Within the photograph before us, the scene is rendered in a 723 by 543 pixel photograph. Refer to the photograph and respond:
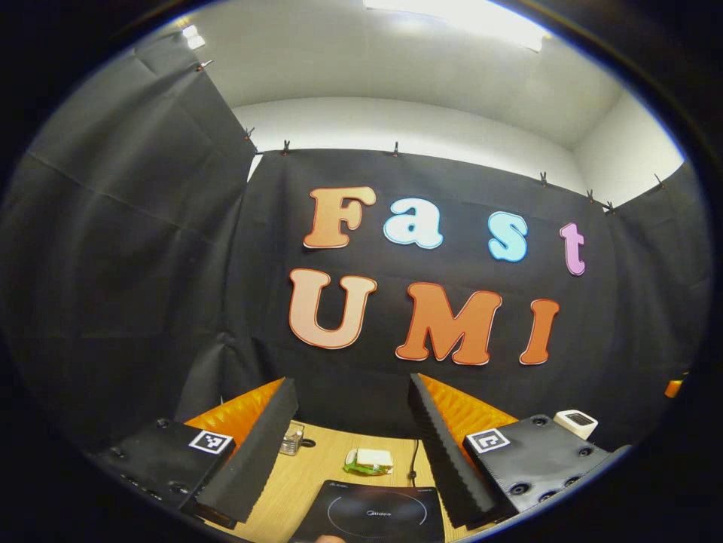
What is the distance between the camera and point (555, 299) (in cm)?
73.5

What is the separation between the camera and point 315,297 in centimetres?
84.2

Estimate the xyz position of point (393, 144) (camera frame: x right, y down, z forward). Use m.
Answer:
(0.152, -0.649, 0.944)

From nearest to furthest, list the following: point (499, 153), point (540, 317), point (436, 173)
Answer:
1. point (540, 317)
2. point (436, 173)
3. point (499, 153)

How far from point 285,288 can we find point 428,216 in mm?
610

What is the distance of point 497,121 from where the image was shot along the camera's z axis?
1453 millimetres

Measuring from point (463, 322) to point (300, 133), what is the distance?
5.946 feet

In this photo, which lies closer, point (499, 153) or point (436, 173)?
point (436, 173)

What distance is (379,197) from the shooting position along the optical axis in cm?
87.6

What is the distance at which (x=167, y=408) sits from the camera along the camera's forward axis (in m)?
0.499

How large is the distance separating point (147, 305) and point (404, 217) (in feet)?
2.978

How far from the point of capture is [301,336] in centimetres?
82.4

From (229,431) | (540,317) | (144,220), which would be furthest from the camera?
(540,317)

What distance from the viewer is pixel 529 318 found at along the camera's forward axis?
734 millimetres

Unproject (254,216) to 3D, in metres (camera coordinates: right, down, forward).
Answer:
(-0.432, -0.255, 0.891)

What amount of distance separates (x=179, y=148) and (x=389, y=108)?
5.624 ft

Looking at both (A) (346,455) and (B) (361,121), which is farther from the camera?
(B) (361,121)

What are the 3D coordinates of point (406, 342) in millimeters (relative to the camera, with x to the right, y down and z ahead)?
(153, 272, 771)

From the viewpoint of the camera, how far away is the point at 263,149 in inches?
38.99

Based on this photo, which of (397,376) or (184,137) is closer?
(184,137)

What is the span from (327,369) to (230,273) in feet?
1.849

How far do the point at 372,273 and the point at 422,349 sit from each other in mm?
344

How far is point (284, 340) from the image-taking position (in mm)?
839
